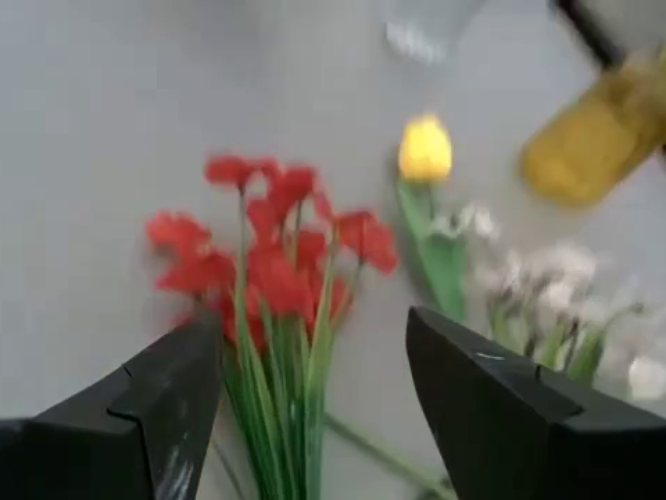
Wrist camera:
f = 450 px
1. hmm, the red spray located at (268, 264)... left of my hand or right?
Left.
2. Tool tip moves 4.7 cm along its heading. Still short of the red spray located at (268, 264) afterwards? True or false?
True.
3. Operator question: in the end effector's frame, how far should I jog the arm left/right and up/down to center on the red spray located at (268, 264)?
1.3 cm left, then 2.3 cm down.
